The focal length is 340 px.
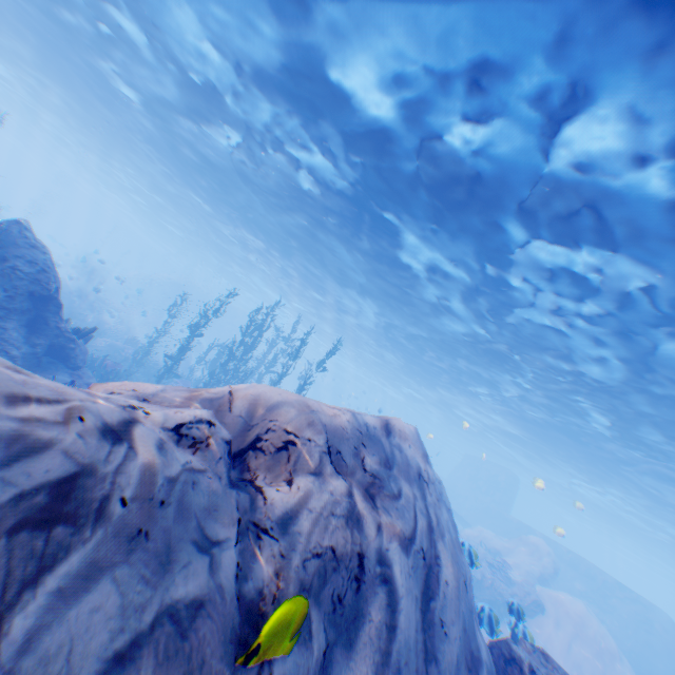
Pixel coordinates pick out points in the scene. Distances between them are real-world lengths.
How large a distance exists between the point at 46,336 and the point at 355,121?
35.6 ft

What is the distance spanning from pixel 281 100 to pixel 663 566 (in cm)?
7060

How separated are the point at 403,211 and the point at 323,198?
4.33m

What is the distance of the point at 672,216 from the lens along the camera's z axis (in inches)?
292

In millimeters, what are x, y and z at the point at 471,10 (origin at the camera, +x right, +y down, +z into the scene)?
(2526, -6152, 6340)

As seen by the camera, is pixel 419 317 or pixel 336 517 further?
pixel 419 317

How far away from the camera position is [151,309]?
41.1 metres

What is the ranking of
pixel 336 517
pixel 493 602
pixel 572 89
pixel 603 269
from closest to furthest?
pixel 336 517 → pixel 572 89 → pixel 603 269 → pixel 493 602

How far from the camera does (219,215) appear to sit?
2648cm

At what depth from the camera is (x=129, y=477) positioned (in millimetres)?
1899

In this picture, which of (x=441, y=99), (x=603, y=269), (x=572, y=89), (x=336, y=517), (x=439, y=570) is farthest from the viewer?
(x=603, y=269)

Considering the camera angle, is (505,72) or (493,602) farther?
(493,602)

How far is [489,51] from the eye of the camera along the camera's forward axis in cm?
673

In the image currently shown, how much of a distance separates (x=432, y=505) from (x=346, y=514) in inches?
84.7

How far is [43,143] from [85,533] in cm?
6234

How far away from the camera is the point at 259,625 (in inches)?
89.3

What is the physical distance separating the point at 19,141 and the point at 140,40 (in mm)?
64674

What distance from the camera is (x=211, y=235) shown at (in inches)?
1331

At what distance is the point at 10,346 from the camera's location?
802 cm

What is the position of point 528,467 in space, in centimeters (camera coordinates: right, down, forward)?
(2359, 1605, 4159)

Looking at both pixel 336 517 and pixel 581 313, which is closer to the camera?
pixel 336 517

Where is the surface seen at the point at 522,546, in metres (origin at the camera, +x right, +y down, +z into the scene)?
(14.03, 15.87, 25.58)

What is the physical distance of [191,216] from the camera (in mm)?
31969
